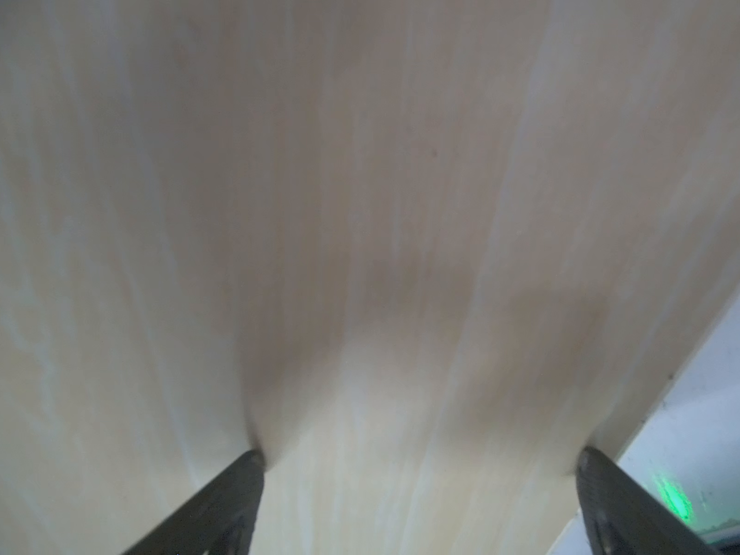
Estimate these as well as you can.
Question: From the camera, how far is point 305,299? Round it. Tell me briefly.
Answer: The z-distance from the camera to point 305,299 is 7 cm.

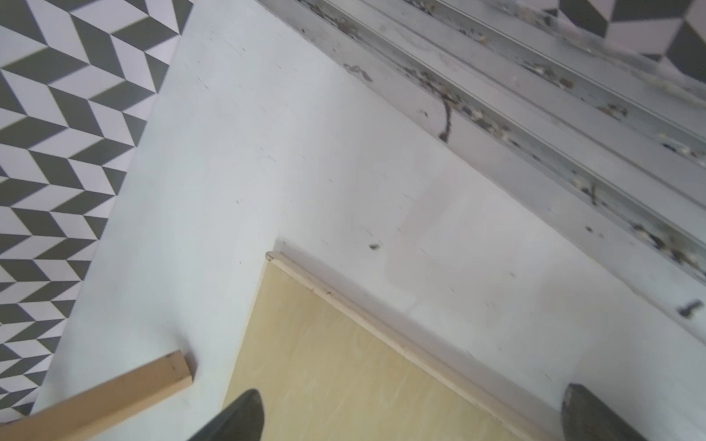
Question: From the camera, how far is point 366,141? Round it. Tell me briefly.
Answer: The z-distance from the camera to point 366,141 is 14 cm.

